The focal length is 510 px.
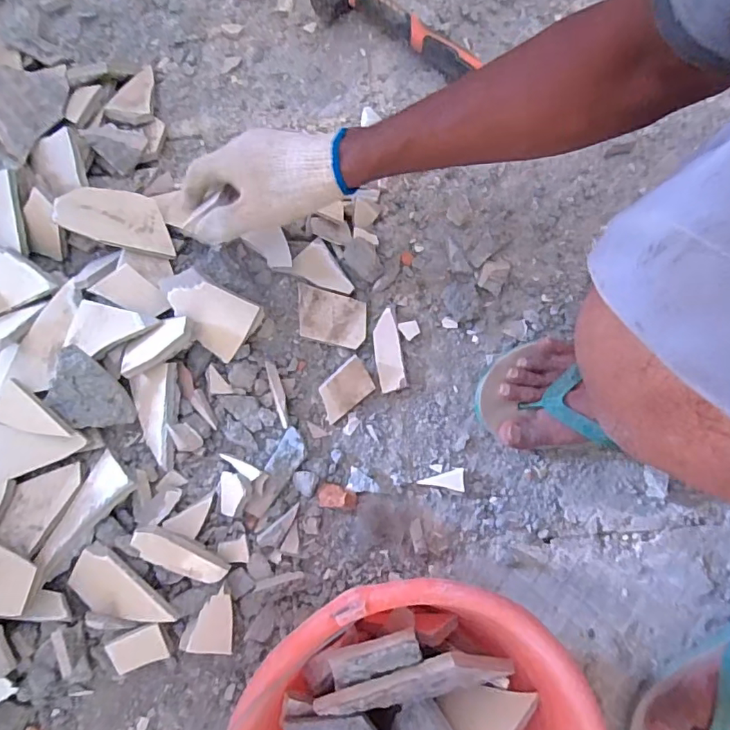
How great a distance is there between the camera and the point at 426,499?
1.704 ft

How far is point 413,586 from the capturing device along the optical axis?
35.3 centimetres

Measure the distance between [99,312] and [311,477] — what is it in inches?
10.92

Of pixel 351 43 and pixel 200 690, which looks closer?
pixel 200 690

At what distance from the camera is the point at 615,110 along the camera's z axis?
14.35 inches

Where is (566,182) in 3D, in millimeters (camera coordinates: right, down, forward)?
(238, -215, 597)

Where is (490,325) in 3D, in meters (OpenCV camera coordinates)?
(0.137, -0.044, 0.555)

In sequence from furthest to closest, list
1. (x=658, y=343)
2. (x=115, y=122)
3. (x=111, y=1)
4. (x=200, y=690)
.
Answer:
1. (x=111, y=1)
2. (x=115, y=122)
3. (x=200, y=690)
4. (x=658, y=343)

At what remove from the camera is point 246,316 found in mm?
527

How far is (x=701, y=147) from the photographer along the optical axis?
0.58 meters

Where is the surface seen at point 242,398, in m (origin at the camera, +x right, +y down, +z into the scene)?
(-0.130, 0.036, 0.539)

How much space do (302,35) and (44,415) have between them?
0.54 m

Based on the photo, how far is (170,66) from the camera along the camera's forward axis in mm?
620

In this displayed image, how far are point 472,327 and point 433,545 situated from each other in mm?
233

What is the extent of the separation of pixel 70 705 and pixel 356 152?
56.4 centimetres

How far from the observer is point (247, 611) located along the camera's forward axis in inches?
19.21

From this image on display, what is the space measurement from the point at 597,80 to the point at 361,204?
0.917 ft

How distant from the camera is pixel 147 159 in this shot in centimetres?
58.4

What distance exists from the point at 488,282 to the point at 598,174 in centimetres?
19.6

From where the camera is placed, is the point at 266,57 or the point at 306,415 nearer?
the point at 306,415

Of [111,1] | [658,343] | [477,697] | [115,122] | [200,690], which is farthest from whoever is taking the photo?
[111,1]

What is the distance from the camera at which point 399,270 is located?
22.60 inches

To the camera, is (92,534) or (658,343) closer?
(658,343)
